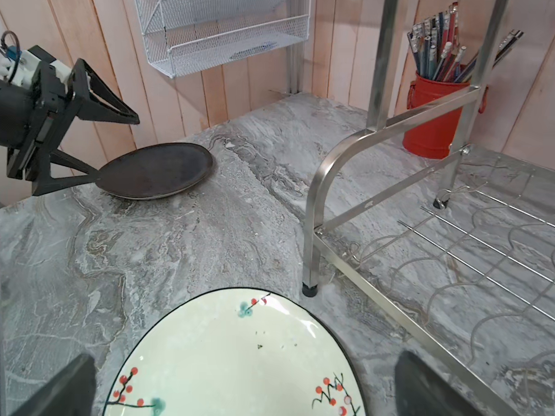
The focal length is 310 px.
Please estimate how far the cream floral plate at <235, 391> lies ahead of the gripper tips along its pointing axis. Approx. 9.4 centimeters.
